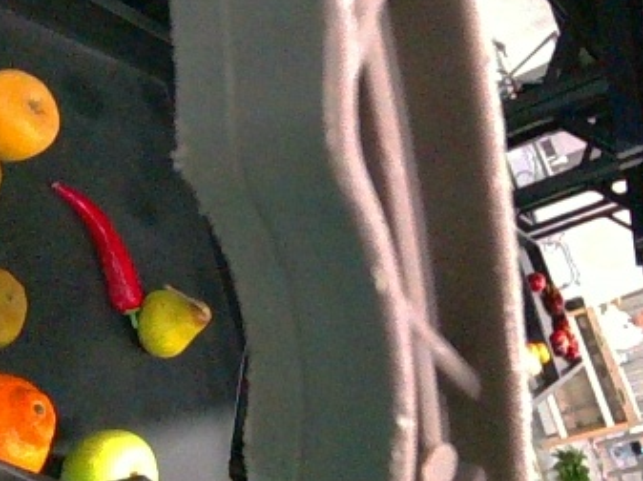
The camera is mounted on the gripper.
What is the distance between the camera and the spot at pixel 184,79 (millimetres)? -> 63 mm
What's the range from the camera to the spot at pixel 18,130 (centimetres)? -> 65.8 cm
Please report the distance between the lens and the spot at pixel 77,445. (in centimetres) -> 62.8 cm
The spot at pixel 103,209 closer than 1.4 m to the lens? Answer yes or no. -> Yes
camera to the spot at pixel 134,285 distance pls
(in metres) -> 0.782 m
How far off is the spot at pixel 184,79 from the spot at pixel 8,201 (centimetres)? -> 69.1 cm
